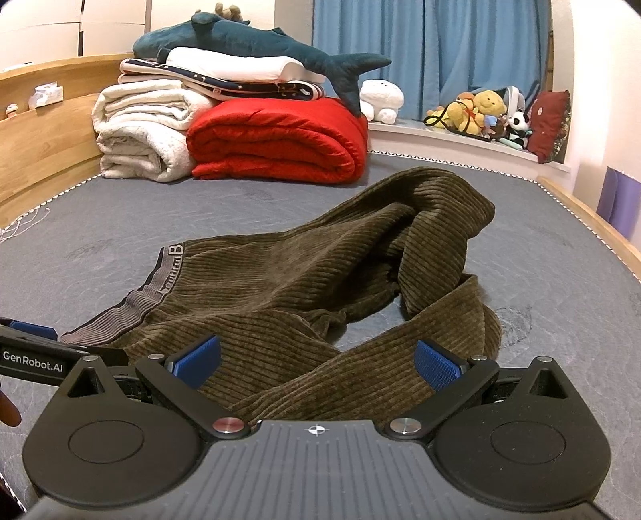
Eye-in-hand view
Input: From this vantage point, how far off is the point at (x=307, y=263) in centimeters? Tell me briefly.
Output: In camera coordinates, the point at (x=307, y=263) has a depth of 36.8 centimetres.
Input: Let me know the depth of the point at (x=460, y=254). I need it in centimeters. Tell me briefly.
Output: The point at (x=460, y=254) appears at a camera distance of 30.7 centimetres.
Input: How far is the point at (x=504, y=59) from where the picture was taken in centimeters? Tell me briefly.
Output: From where the picture was taken, the point at (x=504, y=59) is about 123.9 centimetres away.
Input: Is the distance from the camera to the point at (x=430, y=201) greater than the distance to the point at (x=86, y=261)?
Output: no
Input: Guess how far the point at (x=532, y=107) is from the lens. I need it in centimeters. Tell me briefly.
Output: The point at (x=532, y=107) has a depth from the camera of 103.9 centimetres.
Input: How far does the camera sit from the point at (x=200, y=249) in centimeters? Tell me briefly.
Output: Measured from the camera, the point at (x=200, y=249) is 45.3 centimetres away.
